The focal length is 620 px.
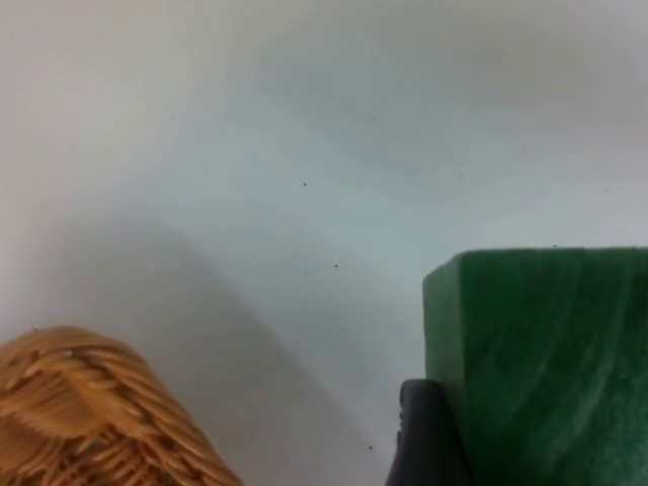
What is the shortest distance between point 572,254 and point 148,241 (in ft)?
0.741

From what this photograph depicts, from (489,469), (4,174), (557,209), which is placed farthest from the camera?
(4,174)

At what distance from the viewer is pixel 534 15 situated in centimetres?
28.5

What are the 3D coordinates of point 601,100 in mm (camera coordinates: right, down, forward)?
(121, -68, 277)

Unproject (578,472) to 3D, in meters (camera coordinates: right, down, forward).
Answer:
(0.034, 0.030, 0.086)

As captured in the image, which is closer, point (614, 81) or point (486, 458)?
point (486, 458)

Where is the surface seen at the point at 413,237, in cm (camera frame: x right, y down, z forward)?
(3.8, -0.7, 27.4)

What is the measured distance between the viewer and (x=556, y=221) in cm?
27.0

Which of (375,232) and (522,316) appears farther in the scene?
(375,232)

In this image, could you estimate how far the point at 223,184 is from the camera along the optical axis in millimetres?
284

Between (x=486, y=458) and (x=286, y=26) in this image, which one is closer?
(x=486, y=458)

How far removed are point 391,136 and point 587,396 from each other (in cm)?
20.9

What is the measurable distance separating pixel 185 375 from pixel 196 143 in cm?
10.5

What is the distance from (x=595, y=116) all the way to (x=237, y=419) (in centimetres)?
20.5

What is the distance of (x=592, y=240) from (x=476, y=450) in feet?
0.676

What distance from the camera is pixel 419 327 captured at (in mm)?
267

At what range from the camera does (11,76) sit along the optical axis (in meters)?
0.299

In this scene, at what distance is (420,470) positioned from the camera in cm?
8.3

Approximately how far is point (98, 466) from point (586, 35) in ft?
0.921

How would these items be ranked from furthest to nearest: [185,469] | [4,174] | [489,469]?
1. [4,174]
2. [185,469]
3. [489,469]

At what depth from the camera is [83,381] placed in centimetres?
20.7

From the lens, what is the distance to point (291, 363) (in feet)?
0.882

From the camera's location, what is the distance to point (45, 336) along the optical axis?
0.685 feet
